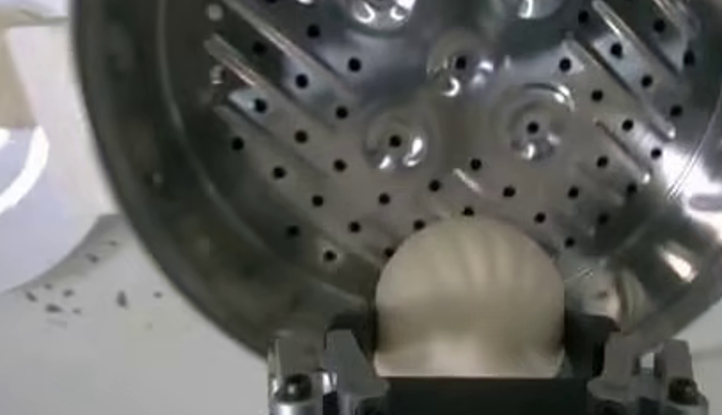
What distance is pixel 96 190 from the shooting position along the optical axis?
10.51 inches

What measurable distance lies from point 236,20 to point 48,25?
75mm

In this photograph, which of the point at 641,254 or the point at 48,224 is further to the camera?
the point at 48,224

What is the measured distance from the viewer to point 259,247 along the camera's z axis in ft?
1.059

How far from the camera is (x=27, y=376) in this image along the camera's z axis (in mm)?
547

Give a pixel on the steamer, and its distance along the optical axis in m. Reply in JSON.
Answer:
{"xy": [455, 87], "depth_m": 0.292}

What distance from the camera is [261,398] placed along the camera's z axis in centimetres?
55.3

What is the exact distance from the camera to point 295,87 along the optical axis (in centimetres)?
29.4

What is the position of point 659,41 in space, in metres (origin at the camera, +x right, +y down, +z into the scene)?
(0.150, -0.083, 0.275)

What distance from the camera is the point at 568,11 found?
10.73 inches

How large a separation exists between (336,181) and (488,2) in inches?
4.67

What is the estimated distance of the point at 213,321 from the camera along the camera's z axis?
261 millimetres

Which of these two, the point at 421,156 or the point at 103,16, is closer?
the point at 103,16

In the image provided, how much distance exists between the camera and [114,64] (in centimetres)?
23.8

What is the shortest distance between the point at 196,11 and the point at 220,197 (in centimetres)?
9.1

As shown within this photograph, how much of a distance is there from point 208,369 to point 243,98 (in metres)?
0.322

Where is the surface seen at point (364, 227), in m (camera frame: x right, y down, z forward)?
(0.003, 0.011, 0.323)

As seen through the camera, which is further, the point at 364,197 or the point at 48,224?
the point at 48,224
